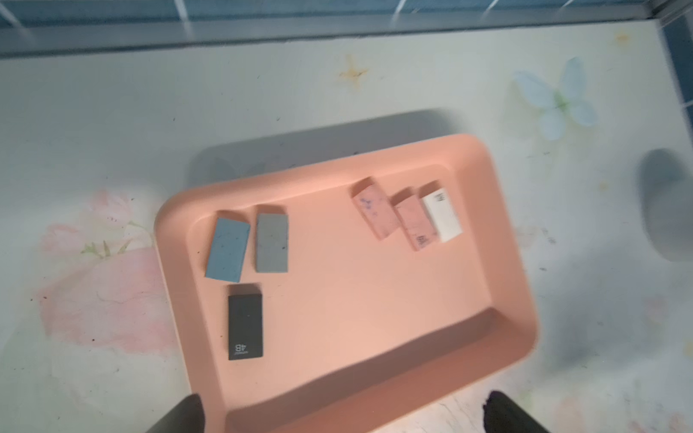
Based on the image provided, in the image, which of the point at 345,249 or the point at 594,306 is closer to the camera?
the point at 345,249

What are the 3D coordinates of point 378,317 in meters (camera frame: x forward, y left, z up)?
(0.251, -0.028, -0.084)

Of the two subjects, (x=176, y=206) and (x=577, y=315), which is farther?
(x=577, y=315)

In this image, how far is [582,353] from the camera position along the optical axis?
30.3 centimetres

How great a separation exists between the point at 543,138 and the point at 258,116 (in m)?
0.312

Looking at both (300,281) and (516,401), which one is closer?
(300,281)

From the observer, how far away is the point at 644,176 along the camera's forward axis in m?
0.370

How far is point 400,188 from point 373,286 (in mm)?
91

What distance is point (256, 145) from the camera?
250 mm

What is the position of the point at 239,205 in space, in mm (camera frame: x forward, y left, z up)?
(236, 88, 8)

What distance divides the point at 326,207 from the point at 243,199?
0.229 ft

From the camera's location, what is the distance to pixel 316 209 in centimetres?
25.2

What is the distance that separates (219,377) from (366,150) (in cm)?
21.6

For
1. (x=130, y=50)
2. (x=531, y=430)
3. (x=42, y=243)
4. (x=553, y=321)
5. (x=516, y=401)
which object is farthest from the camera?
(x=553, y=321)

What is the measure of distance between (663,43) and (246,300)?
63.1 centimetres

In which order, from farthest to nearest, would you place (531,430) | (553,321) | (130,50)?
(553,321) → (130,50) → (531,430)

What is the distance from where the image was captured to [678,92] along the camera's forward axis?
1.439ft

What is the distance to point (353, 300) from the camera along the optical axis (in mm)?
247

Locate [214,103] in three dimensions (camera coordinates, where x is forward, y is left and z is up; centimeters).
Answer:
(24.7, 11.2, 8.8)

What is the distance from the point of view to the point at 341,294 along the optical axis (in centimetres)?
24.5

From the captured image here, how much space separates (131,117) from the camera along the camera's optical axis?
0.229 metres

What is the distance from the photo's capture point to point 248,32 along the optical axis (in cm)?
27.5

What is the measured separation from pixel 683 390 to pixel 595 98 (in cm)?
34.3
